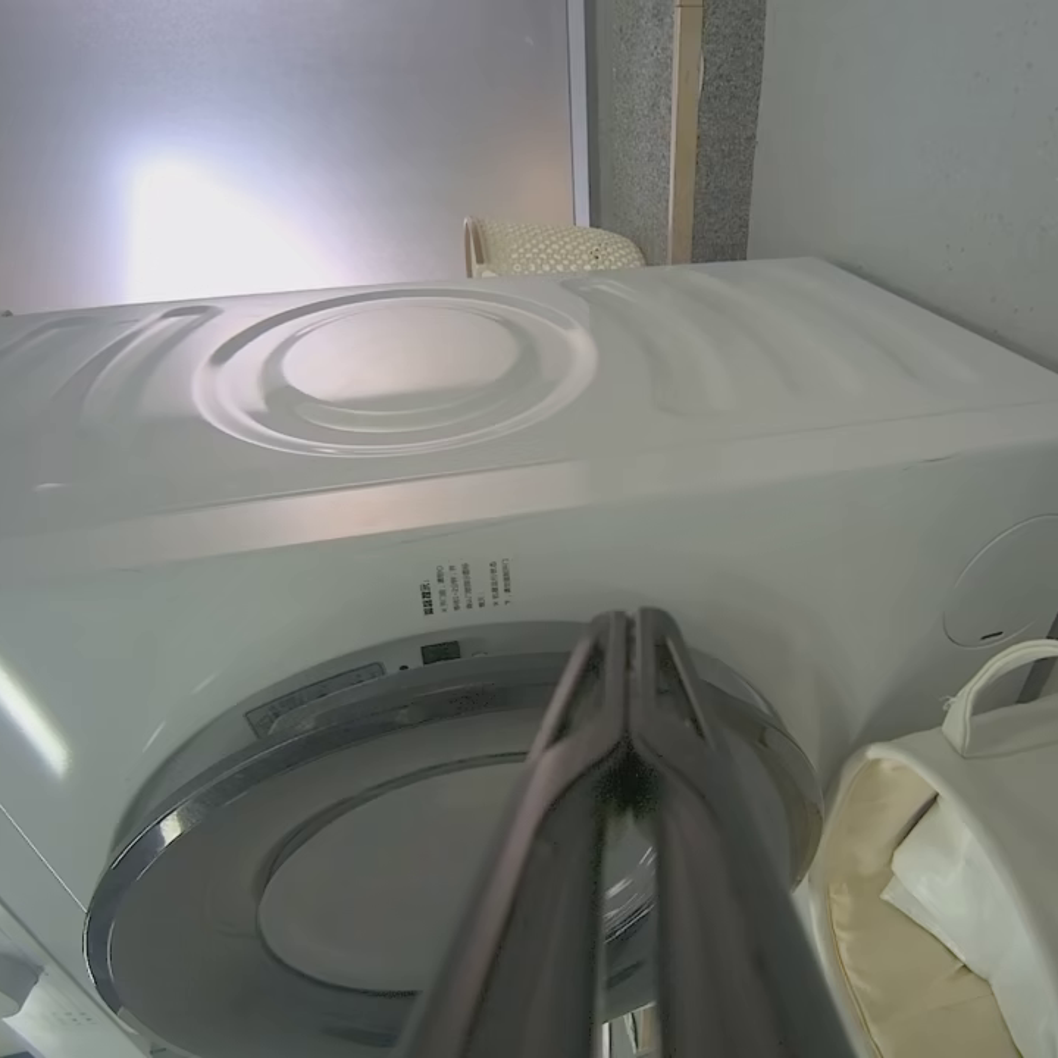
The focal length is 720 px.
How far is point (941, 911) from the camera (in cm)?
51.4
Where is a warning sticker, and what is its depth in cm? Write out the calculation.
Location: (463, 585)
Edge pixels: (417, 592), (513, 579)
Apparent size = √((513 - 417)² + (592 - 579)²) = 97 px
True size ≈ 4.4 cm
Depth = focal length × true size / apparent size = 720 × 4.4 / 97 = 32.7 cm
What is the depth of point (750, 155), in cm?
81.6
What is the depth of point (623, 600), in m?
0.366
